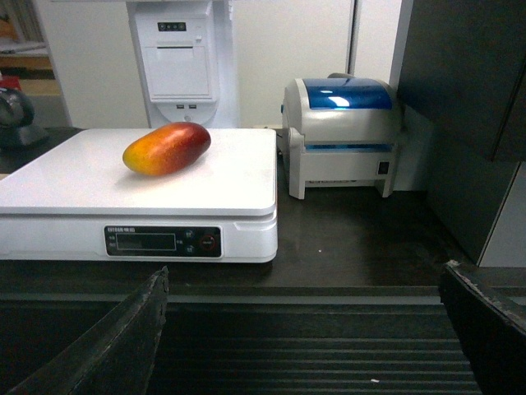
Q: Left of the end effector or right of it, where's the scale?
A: left
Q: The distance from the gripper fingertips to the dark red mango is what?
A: 34.6 centimeters
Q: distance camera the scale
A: 40.9 centimeters
